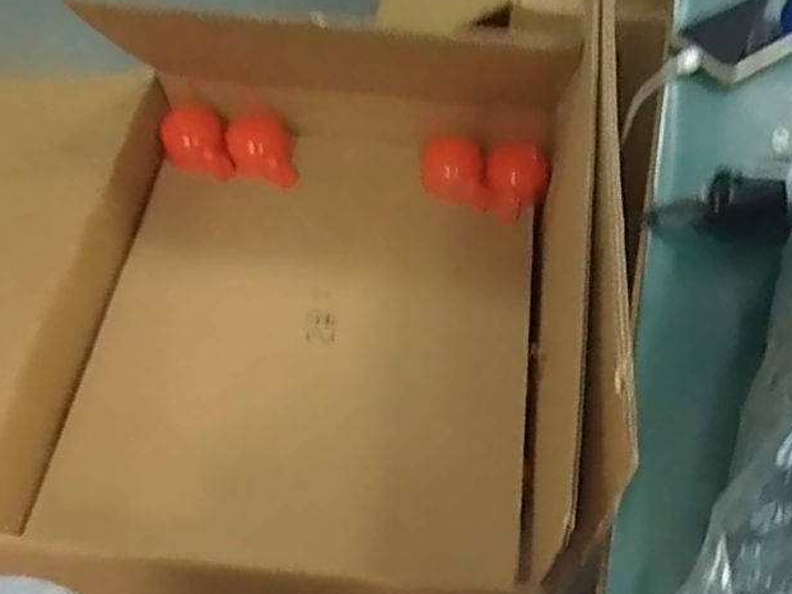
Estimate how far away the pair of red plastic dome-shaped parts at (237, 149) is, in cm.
76.3
